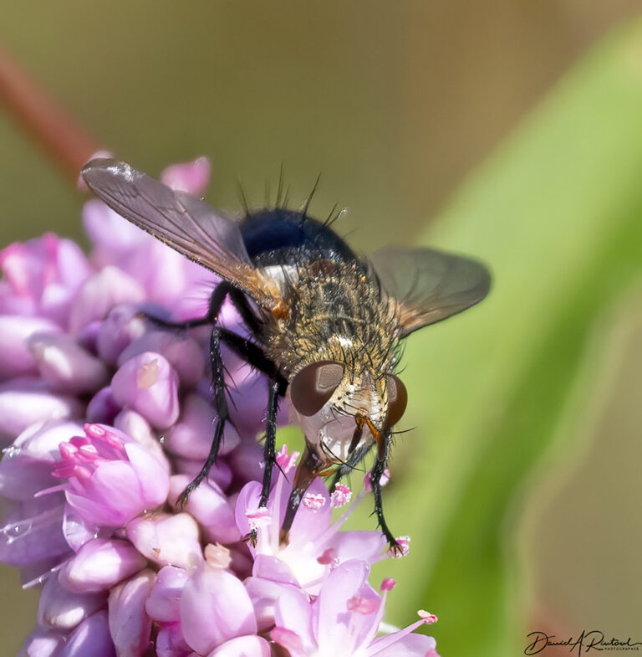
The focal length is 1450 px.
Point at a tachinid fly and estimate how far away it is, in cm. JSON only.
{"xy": [303, 320], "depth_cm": 3.7}
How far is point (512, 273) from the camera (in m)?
0.052
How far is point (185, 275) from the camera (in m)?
0.043
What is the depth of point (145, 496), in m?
0.036
